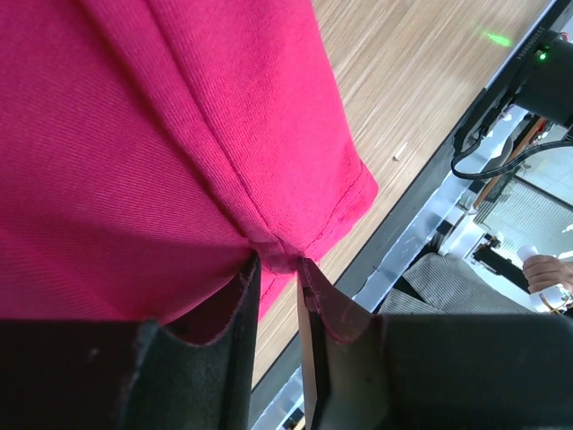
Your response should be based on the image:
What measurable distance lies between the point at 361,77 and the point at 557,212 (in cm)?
337.8

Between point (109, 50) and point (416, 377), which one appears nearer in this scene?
point (416, 377)

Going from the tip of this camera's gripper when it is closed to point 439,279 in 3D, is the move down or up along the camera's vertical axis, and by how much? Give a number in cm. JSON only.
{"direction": "down", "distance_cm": 14.5}

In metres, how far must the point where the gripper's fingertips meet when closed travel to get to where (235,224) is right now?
0.04

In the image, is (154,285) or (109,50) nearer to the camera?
(109,50)

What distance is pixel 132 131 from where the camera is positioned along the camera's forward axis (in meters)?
0.07

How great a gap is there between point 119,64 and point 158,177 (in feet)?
0.09

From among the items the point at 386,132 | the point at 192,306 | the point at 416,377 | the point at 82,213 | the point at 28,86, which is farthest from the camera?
the point at 386,132

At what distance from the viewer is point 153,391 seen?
0.104 ft

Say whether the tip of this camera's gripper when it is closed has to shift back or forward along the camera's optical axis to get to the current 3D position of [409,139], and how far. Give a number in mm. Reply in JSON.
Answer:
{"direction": "forward", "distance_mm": 74}

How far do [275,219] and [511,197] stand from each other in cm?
331.4

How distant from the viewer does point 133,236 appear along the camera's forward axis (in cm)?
9.1

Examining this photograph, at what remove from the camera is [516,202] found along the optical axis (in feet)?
9.39

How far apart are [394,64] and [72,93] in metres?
0.12

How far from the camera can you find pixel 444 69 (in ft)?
0.63

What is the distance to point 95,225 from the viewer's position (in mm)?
80

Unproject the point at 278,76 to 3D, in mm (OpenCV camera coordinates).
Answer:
(-2, -37, 92)

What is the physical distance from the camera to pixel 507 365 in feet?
0.10

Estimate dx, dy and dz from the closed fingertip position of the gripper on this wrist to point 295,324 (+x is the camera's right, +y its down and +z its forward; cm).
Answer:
(1.1, 7.3, 14.7)

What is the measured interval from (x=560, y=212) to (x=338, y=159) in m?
3.38

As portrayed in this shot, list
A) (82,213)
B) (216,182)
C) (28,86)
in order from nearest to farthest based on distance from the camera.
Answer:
(28,86), (82,213), (216,182)

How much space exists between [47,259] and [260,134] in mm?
61

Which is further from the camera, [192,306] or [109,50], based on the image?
[192,306]

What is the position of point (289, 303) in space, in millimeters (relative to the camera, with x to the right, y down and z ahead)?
(2, 59, 239)

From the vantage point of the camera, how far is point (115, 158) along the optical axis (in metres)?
0.07

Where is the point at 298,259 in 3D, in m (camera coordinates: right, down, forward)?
(0.005, 0.018, 0.148)

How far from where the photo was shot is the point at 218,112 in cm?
8.4
